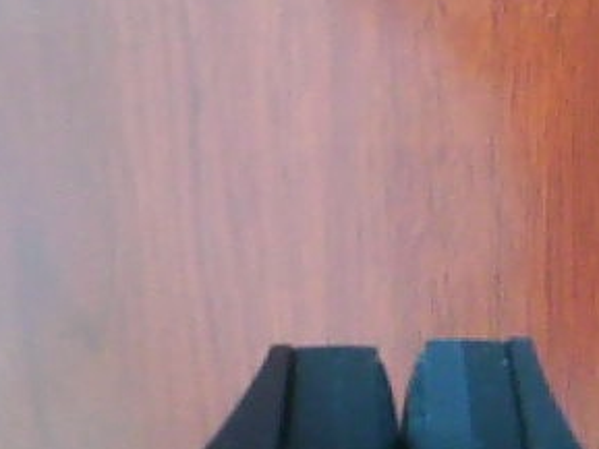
pixel <506, 315> depth value - 25.4 centimetres.
pixel <506, 315> distance from pixel <266, 174> - 6.9 centimetres.
lens-to-pixel <303, 207> distance - 25.4 centimetres.
pixel <266, 174> distance from lens - 25.3 centimetres.
farther of pixel <363, 396> and pixel <181, 176> - Pixel <181, 176>.
depth reading for pixel <467, 193> - 24.4 centimetres.
measured depth of pixel <401, 183> - 24.6 centimetres.
estimated 3D distance, pixel <363, 396> to pixel <181, 176> - 16.8 centimetres.
